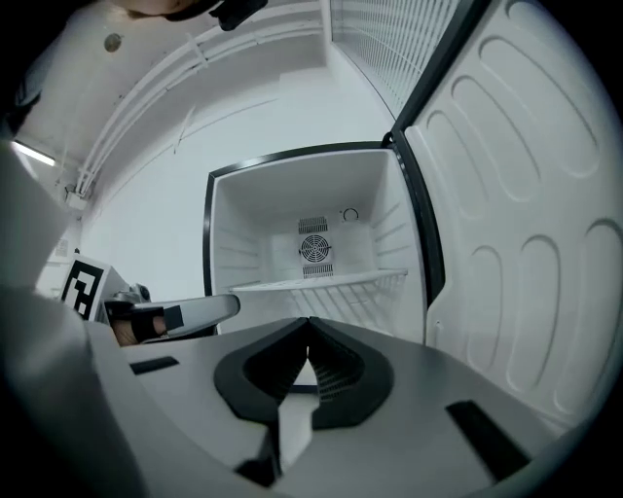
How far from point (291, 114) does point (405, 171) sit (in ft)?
2.73

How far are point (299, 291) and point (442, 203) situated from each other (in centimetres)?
40.0

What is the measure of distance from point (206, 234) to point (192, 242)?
0.60 m

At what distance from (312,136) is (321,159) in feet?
1.71

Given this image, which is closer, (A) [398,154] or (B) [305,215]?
(A) [398,154]

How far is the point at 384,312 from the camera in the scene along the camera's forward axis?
36.5cm

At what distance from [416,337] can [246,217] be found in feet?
1.59

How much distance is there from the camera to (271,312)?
0.43 meters

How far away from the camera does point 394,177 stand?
0.797 feet

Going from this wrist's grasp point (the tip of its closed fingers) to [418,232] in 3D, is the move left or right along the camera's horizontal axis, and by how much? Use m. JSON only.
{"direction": "right", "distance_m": 0.185}

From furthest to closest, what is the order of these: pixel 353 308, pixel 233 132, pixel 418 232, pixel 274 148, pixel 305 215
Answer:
pixel 233 132 → pixel 274 148 → pixel 305 215 → pixel 353 308 → pixel 418 232

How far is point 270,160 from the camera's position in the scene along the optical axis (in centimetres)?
26.2

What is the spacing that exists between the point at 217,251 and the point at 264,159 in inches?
8.17

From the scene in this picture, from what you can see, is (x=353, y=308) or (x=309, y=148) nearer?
(x=309, y=148)

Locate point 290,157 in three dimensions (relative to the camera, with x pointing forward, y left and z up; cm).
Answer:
(25.8, 4.0, 17.5)

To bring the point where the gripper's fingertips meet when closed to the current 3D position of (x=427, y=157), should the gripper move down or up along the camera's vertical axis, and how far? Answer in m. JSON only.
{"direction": "up", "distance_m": 0.177}

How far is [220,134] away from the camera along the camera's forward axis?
749mm

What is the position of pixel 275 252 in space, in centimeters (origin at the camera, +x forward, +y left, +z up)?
(45.5, 11.0, -1.8)

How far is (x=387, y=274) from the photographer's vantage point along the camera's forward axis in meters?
0.26

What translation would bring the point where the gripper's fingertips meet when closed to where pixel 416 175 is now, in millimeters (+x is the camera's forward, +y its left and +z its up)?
(73, -164, 159)

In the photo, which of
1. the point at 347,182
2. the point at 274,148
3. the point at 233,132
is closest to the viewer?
the point at 347,182

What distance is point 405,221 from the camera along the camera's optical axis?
0.774 ft

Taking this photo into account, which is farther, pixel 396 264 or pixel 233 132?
pixel 233 132

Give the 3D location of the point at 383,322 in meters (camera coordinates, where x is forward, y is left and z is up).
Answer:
(0.365, -0.204, -0.215)

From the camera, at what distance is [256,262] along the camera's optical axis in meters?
0.42

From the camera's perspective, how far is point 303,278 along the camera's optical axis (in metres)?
0.43

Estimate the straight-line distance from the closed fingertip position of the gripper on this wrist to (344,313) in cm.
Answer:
35.2
